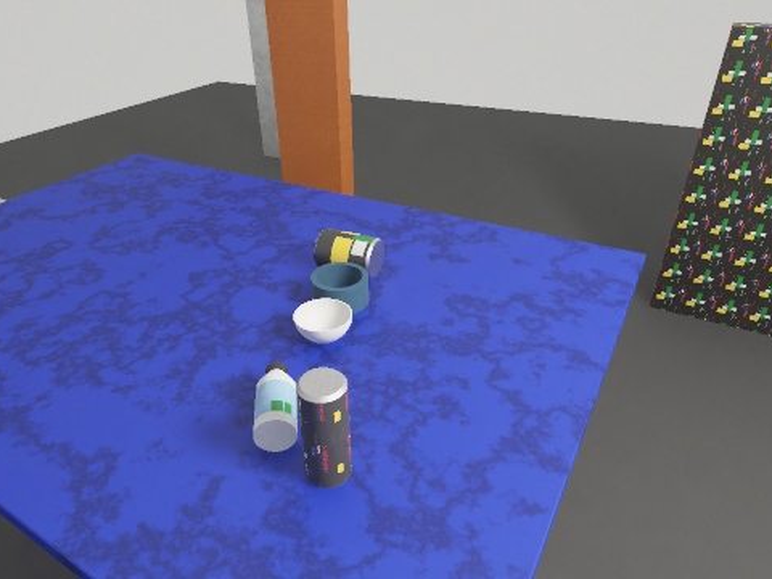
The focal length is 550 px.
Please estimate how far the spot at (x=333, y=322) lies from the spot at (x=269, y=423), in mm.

261 mm.

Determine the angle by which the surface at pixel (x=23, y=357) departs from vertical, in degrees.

90°.

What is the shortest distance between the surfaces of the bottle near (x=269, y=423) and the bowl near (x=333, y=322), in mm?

72 mm.

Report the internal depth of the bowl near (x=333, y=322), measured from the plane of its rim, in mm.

39 mm.

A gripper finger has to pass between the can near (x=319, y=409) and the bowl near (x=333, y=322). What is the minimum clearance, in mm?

187 mm.

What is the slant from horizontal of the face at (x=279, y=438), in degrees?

90°.

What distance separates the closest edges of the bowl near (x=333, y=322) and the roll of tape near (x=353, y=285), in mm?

14 mm.

